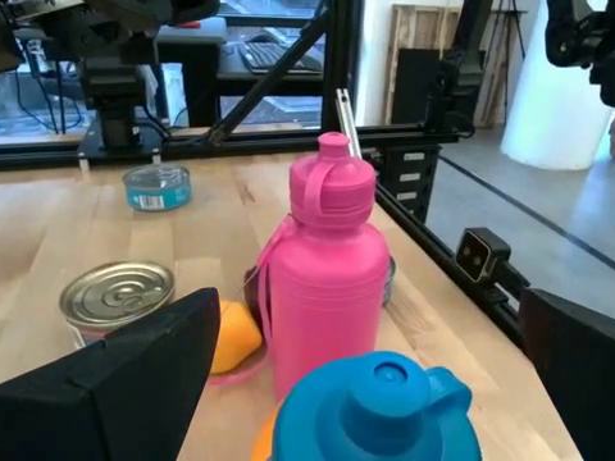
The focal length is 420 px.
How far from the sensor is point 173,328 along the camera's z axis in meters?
0.08

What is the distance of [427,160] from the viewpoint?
868 millimetres

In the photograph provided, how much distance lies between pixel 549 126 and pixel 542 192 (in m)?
0.57

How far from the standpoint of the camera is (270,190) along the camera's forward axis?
2.087 feet

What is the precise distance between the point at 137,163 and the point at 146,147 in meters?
0.03

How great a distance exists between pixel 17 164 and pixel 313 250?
0.64m

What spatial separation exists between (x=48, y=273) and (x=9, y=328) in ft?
0.27

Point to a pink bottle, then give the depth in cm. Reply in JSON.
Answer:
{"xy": [326, 277], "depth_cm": 22.6}

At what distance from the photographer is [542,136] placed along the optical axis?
3.05 m

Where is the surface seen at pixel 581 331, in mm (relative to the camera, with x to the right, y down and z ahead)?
(55, 20, 80)

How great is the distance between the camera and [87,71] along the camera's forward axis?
60.9 cm

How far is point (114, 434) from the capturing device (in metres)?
0.07

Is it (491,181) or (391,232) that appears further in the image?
(491,181)

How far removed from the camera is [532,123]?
3095 mm

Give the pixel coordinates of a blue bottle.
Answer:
[376, 404]

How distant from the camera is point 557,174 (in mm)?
3124

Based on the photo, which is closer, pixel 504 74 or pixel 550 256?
pixel 550 256

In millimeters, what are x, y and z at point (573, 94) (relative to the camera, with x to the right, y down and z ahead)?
(1876, -963, 2825)

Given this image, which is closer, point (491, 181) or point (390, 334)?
point (390, 334)
